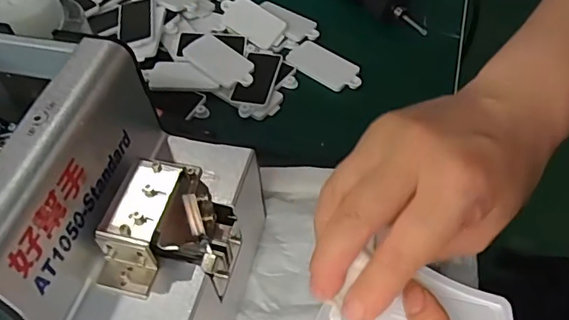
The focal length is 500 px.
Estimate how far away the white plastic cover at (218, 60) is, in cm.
41.6
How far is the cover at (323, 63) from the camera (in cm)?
42.5
